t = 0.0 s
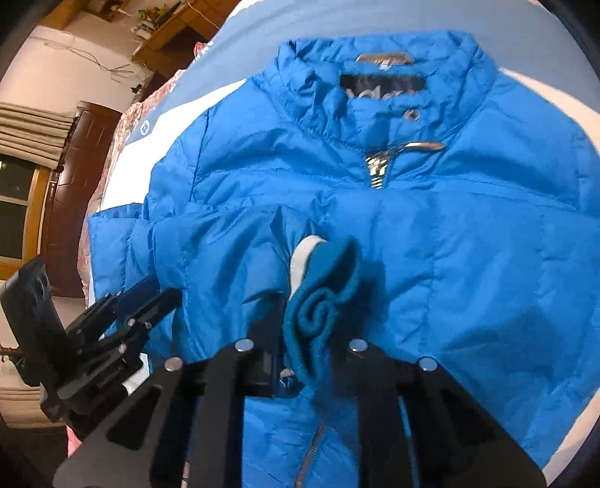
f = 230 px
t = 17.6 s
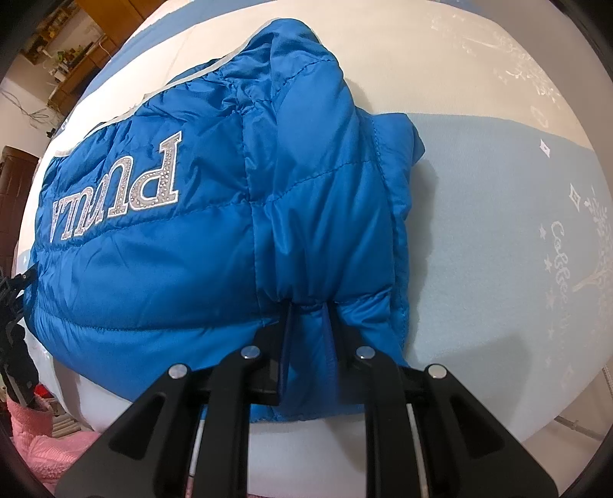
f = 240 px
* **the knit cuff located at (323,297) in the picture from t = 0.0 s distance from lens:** 95mm
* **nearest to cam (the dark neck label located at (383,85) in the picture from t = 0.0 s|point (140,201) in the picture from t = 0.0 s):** the dark neck label located at (383,85) in the picture from t = 0.0 s
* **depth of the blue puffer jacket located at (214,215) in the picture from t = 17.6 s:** 110mm
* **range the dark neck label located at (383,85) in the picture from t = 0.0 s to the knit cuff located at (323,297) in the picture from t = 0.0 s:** 157mm
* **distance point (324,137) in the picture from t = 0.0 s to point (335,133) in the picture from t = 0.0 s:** 8mm
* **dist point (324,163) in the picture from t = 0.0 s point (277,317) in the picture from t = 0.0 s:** 107mm
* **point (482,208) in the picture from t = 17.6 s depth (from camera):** 131mm
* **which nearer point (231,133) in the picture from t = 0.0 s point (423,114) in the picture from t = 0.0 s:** point (423,114) in the picture from t = 0.0 s
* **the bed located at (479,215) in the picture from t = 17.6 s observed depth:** 131mm
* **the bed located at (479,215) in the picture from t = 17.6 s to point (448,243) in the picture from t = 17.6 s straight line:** 36mm
